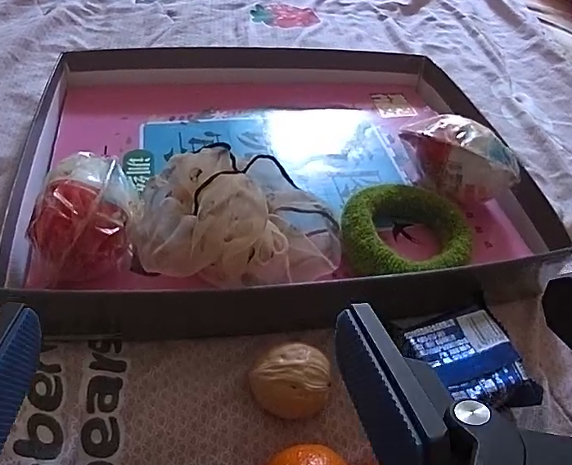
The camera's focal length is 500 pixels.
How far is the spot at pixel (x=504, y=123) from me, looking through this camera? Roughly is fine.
Around 16 in.
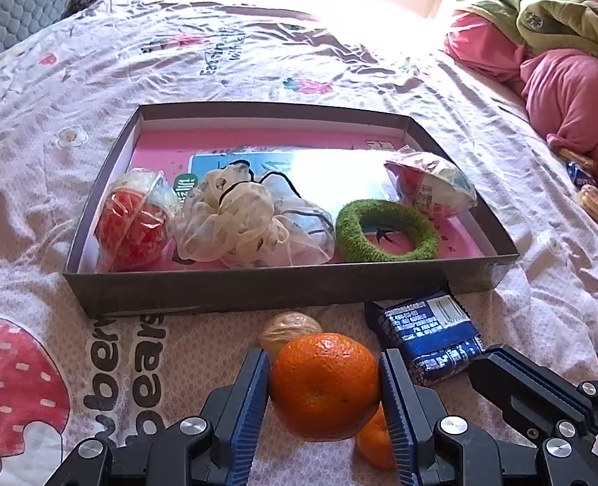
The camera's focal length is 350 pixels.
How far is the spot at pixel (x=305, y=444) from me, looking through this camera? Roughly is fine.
Around 6 in.
